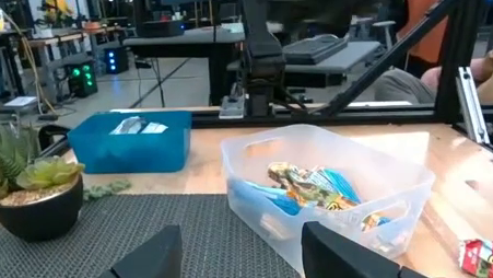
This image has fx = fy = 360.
- My fingers vs the packet at (491, 259): how far apart, left to right? Give it in m.
- right 0.240 m
- In the tool frame, what's the up-or-down component of the offset to the packet at (491, 259) from the tool axis? Give it in m.
- down 0.122 m
- How much further along its pointing direction must the tool tip go to reach the level of the packet at (491, 259)? Give it in m.
- approximately 0.167 m
